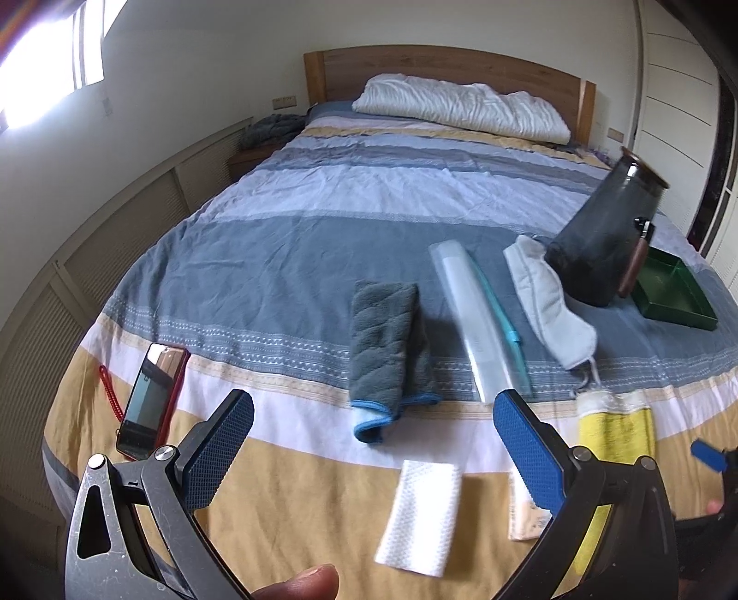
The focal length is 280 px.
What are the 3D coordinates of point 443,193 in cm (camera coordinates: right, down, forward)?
(15.6, -24.8, 54.0)

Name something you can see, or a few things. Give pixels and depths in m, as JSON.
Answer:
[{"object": "pillow", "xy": [461, 111], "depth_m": 0.917}, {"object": "grey folded towel", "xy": [389, 336], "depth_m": 0.263}, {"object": "red phone", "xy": [150, 402], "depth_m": 0.246}, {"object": "white eye mask", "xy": [544, 300], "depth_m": 0.278}, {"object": "teal toothbrush", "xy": [503, 320], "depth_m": 0.303}, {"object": "white folded cloth", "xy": [419, 518], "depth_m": 0.168}]

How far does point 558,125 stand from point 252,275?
1.35m

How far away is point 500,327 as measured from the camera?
29.6cm

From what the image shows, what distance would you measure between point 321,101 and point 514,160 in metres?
1.12

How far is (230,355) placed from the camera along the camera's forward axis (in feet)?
0.98

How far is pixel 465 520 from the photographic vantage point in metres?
0.17

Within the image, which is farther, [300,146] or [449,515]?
[300,146]

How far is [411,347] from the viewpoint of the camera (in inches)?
10.30

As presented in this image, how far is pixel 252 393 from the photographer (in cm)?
26.5

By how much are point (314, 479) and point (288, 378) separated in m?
0.11

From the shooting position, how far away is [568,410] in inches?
8.66

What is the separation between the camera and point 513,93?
1046 mm

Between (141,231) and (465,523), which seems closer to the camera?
(465,523)

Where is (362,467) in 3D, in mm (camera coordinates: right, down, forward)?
(-5, 130, 212)

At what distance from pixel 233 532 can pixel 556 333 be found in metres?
0.37

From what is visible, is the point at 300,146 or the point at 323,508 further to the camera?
the point at 300,146

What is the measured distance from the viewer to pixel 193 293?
374 mm
